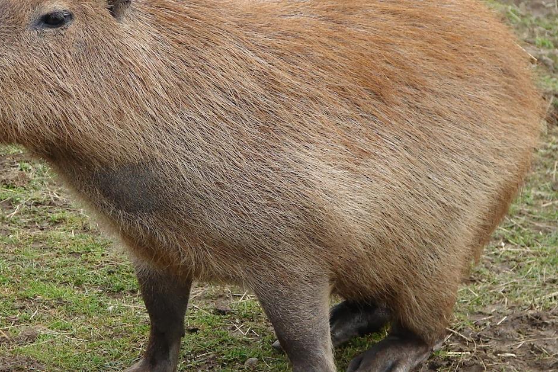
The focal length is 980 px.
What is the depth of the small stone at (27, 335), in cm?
422.3
